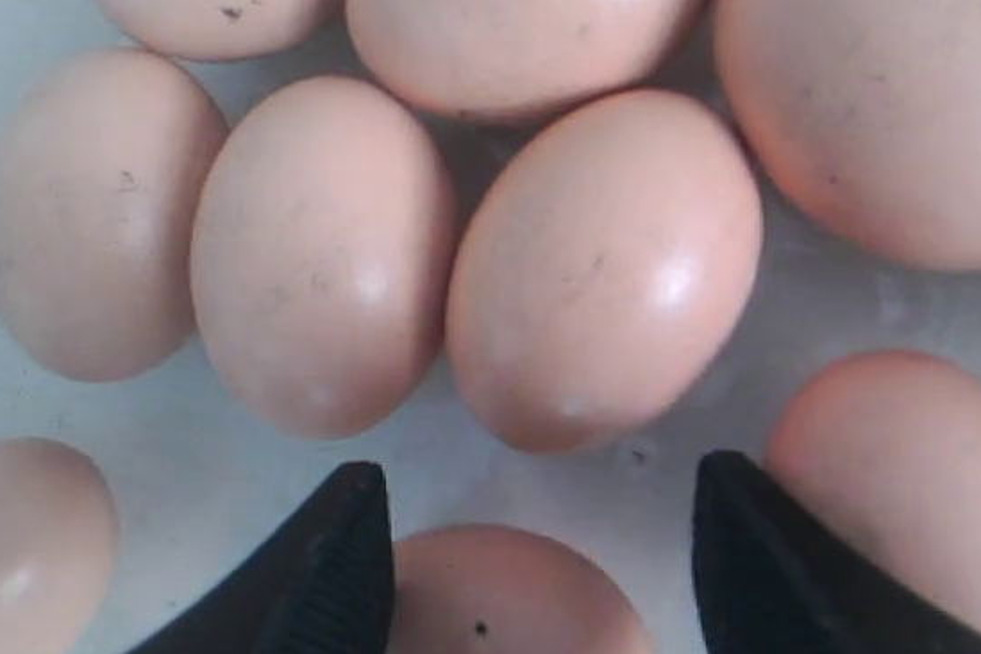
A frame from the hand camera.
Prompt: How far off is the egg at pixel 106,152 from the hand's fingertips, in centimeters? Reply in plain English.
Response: roughly 8.8 cm

